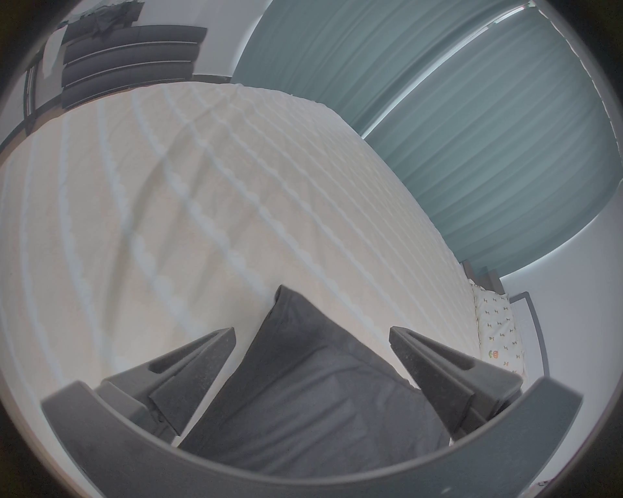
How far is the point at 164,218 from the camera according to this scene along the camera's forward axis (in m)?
0.146

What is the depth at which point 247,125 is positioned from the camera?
30.5 cm

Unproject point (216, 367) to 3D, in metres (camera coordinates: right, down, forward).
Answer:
(-0.049, 0.062, 0.070)

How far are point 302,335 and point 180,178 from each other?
0.244 metres

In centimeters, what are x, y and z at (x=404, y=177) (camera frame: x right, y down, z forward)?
(71.6, -55.0, 113.1)

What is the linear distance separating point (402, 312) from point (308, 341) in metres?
0.236

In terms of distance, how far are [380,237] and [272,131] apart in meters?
0.366

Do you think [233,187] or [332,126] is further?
[332,126]

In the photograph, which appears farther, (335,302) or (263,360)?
(335,302)

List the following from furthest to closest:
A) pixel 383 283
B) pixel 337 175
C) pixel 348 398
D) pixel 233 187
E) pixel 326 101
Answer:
1. pixel 326 101
2. pixel 337 175
3. pixel 383 283
4. pixel 233 187
5. pixel 348 398

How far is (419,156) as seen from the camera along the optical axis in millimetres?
991

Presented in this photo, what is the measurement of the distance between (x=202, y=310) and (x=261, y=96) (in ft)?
2.094

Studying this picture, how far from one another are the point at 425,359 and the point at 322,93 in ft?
5.250

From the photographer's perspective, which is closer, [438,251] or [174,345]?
[174,345]

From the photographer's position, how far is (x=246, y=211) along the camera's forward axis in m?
0.212

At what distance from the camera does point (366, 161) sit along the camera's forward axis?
0.641 meters

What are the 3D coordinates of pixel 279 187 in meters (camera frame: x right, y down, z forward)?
(-0.052, -0.103, 0.270)

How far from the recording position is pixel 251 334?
151 mm

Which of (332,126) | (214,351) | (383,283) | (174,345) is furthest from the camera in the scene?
(332,126)

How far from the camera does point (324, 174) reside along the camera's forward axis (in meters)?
0.378

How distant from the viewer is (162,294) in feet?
0.393

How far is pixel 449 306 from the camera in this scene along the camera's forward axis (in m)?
0.506

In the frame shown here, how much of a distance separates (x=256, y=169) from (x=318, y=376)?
1.012ft
